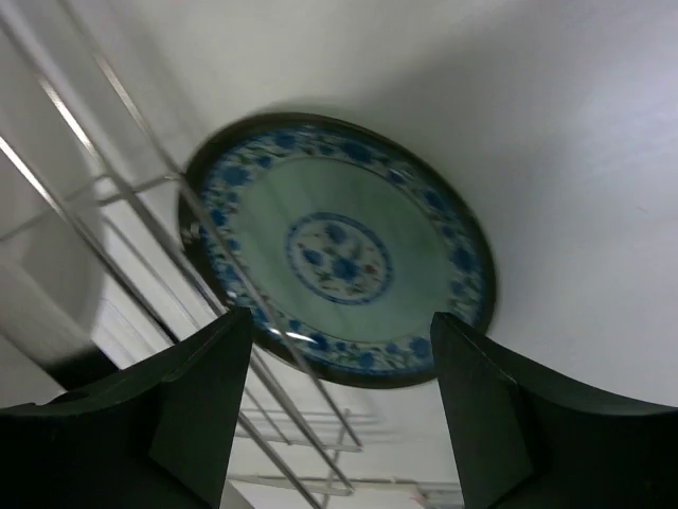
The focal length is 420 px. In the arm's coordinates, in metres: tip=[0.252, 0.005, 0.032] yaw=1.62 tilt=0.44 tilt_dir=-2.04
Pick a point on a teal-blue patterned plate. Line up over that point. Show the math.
Teal-blue patterned plate: pixel (339, 249)
Going straight down, the gripper lands at: (378, 251)
Gap right in the image ≈ -0.018 m
Gap up in the image ≈ -0.004 m
Image right, in the arm's axes = (cos(yaw), sin(yaw)) = (cos(1.62), sin(1.62)) = (-0.049, 0.999)
Image up, in the arm's axes = (-sin(yaw), cos(yaw)) = (-0.999, -0.049)
Move = gap right × image right + gap up × image up = -0.018 × (-0.049, 0.999) + (-0.004) × (-0.999, -0.049) = (0.005, -0.018) m
Goal = tip + move = (0.252, 0.005) + (0.005, -0.018) = (0.257, -0.013) m
Distance to move = √(0.005² + (-0.018)²) = 0.019 m
Lined up before moving (within 0.02 m)? 0.019 < 0.02, so yes
